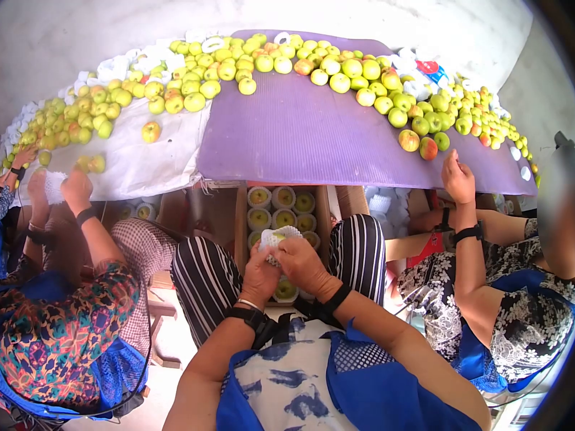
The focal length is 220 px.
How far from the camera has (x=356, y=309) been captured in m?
0.352

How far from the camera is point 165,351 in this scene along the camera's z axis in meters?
0.688

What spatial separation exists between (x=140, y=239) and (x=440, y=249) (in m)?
0.963

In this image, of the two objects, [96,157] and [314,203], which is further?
[314,203]

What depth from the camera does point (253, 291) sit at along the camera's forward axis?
1.305 ft

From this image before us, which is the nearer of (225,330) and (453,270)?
(225,330)

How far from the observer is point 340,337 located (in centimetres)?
30.1

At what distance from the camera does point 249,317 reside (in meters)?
0.360

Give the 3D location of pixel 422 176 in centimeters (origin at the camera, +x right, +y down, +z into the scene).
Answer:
(38.5, -10.7, 53.1)

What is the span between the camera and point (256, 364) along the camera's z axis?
0.268 meters

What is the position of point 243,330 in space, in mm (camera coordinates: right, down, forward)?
(-71, 200, 341)

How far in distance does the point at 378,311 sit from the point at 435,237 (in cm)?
55.7

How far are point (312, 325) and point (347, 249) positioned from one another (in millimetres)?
171

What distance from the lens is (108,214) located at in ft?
2.281

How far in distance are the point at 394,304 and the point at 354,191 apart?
20.14 inches

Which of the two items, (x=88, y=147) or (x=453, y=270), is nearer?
(x=453, y=270)

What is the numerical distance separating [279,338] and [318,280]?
0.437 ft

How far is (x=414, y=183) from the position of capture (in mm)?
529

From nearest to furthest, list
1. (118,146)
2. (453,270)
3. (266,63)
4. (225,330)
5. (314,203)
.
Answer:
1. (225,330)
2. (453,270)
3. (118,146)
4. (266,63)
5. (314,203)

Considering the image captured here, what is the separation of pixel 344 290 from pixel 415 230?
49.8 cm

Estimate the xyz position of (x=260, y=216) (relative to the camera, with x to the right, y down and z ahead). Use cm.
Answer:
(-8.9, 0.2, 73.9)

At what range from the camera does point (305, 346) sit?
0.309 m

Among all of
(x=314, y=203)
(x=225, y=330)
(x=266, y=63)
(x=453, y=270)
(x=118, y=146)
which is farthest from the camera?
(x=314, y=203)
